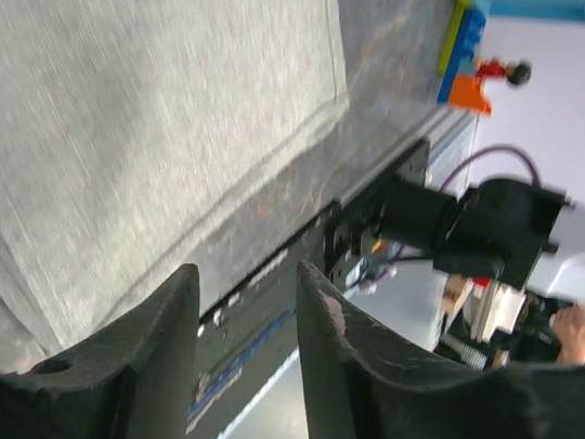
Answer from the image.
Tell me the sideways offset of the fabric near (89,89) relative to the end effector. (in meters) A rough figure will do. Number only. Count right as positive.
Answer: -0.06
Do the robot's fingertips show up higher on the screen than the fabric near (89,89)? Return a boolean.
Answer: False
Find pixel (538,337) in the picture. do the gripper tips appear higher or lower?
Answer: Higher
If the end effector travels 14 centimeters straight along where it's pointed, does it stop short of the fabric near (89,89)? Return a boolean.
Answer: False
